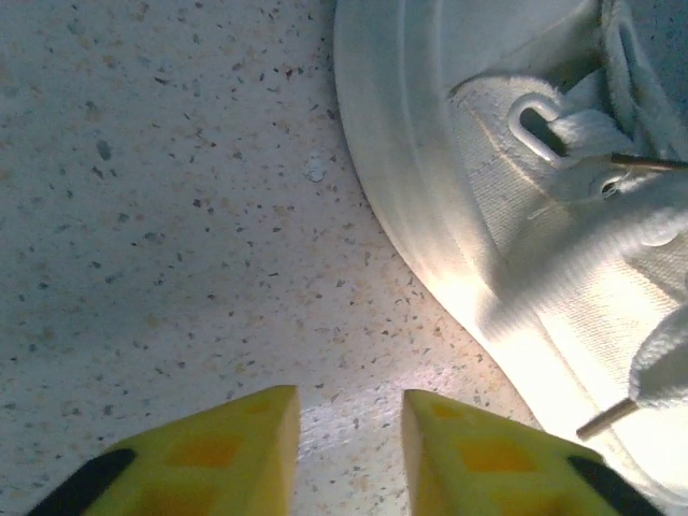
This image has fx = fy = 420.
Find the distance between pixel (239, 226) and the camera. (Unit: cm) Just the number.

13.6

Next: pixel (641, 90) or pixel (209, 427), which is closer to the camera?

pixel (209, 427)

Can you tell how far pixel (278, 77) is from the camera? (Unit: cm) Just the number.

13.7

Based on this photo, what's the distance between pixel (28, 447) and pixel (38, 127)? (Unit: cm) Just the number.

9.2

